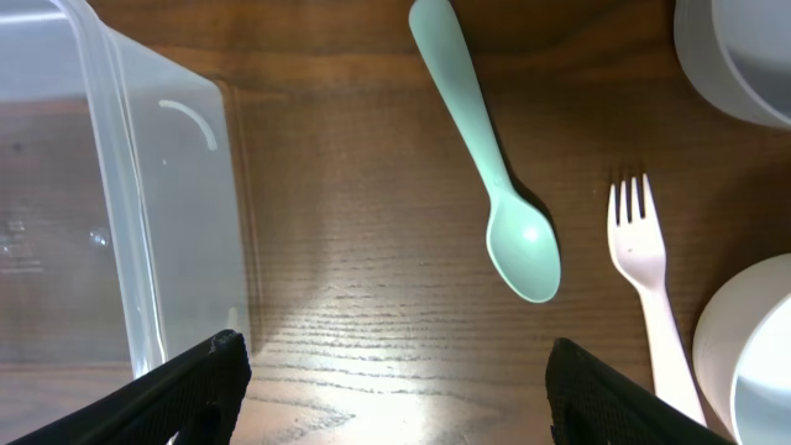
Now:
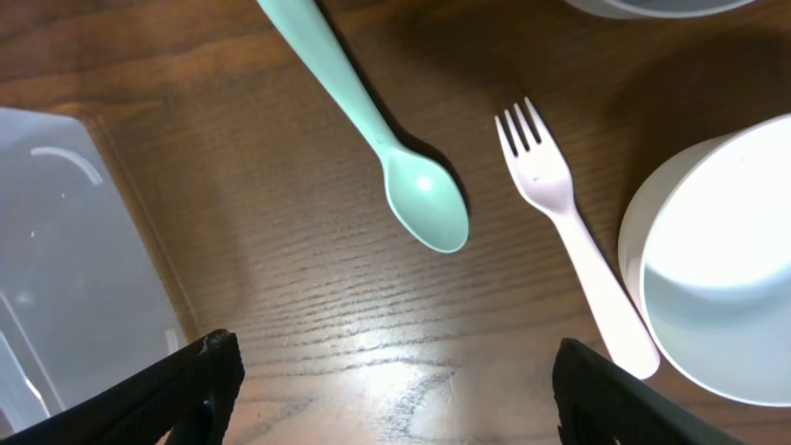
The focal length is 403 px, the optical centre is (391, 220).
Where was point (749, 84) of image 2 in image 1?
out of view
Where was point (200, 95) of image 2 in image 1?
[328, 99]
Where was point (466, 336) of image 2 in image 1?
[523, 386]
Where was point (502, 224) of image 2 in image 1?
[587, 285]
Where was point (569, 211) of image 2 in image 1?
[658, 289]
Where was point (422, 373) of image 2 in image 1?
[470, 413]
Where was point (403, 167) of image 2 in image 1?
[510, 212]
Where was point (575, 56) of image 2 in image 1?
[694, 145]
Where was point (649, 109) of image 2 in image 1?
[753, 209]
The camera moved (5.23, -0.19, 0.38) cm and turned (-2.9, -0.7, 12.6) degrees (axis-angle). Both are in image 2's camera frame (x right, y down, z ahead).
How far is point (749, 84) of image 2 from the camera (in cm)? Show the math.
Match in image 1: out of view, so can't triangulate
Depth by eye: about 18.2 cm
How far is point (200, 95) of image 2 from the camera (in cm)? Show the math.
Match in image 1: (328, 99)
Lens distortion: small
Without the rotation = (328, 99) rotated by (2.9, 0.7, -12.6) degrees = (305, 93)
Parallax in x = 305 - 200 = 105 px
Pixels from centre = 305 - 391 = -86 px
Depth = (focal length * move right - pixels from centre * move ahead) / parallax = (403 * 5.23 - (-86) * 0.38) / 105 = (2107.69 - (-32.68)) / 105 = 2140.37 / 105 = 20.4 cm
